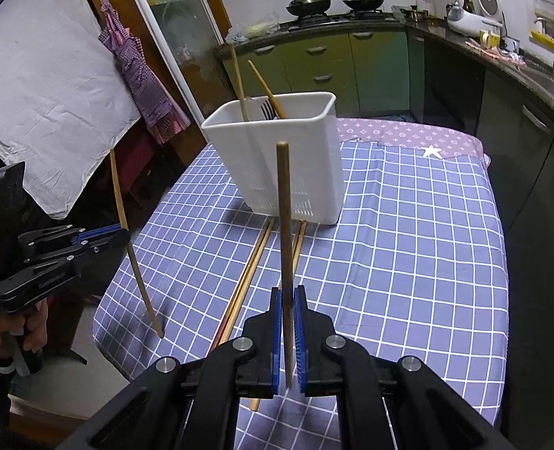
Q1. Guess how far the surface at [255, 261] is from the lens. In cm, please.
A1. About 31.2 centimetres from the camera.

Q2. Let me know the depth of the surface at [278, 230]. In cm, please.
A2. It's about 33.7 centimetres away.

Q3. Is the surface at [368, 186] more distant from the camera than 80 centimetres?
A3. No.

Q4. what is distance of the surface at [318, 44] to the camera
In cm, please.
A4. The depth is 126.4 centimetres.

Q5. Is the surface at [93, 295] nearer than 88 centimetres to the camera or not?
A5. No.

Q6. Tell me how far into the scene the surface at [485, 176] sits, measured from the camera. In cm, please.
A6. Roughly 28.7 centimetres.

